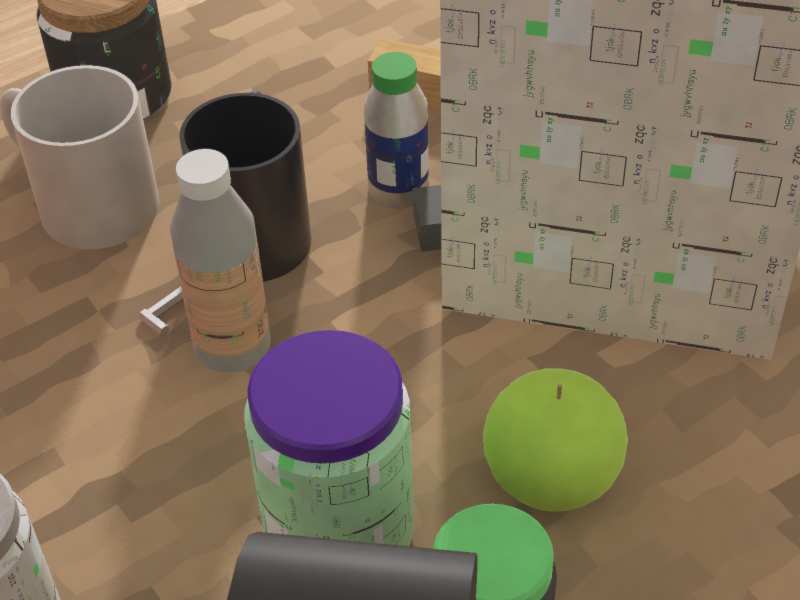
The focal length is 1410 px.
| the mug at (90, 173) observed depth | 934 millimetres |
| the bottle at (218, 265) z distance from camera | 833 millimetres |
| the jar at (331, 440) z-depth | 697 millimetres |
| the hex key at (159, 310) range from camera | 934 millimetres |
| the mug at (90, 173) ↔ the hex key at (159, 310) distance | 102 millimetres |
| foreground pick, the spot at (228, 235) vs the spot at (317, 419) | The spot at (317, 419) |
